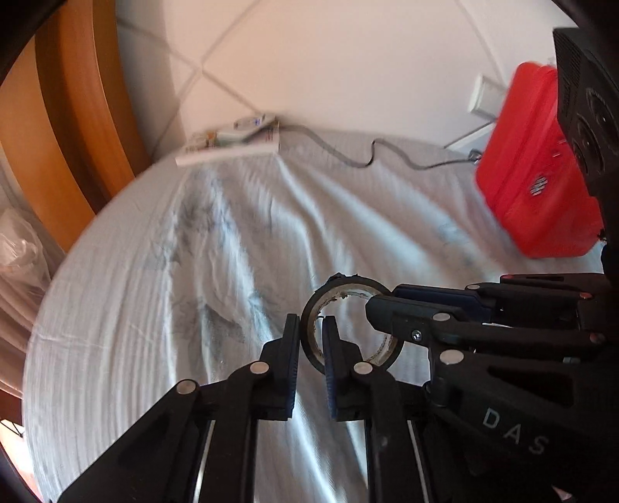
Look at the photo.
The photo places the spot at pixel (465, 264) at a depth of 205 millimeters.
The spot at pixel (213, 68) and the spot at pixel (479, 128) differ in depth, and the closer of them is the spot at pixel (213, 68).
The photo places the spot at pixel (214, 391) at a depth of 68 millimeters.
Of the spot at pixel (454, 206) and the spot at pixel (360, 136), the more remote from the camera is the spot at pixel (360, 136).
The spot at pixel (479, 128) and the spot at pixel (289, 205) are 375 millimeters apart.
